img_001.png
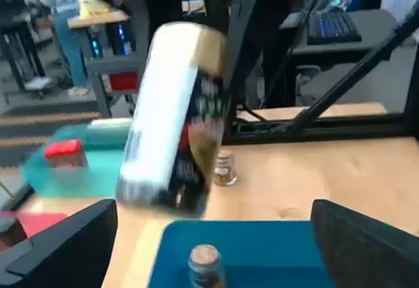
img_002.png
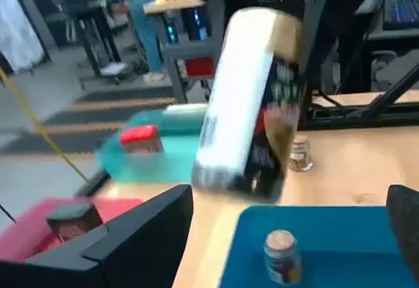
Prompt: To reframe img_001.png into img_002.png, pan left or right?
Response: Left.

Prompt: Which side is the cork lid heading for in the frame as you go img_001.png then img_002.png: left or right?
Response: Right.

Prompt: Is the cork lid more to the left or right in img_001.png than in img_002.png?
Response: Left.

